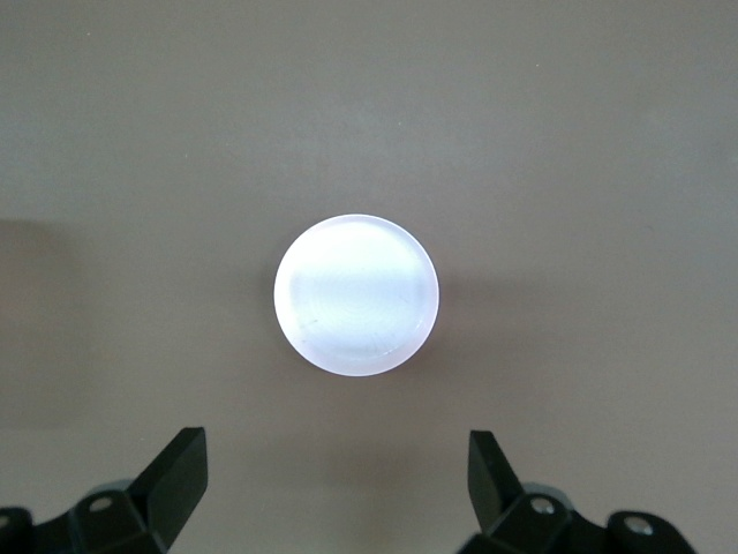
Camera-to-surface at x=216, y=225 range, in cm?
Approx. 51.3 centimetres
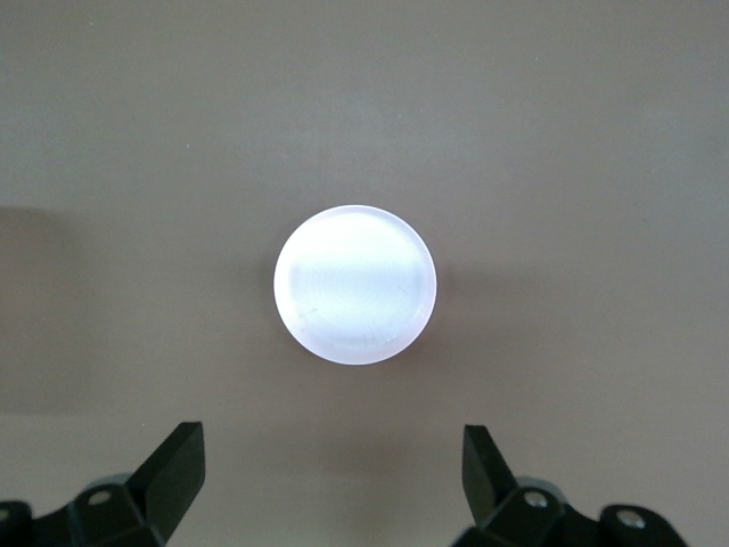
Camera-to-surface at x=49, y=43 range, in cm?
Approx. 48.3 centimetres
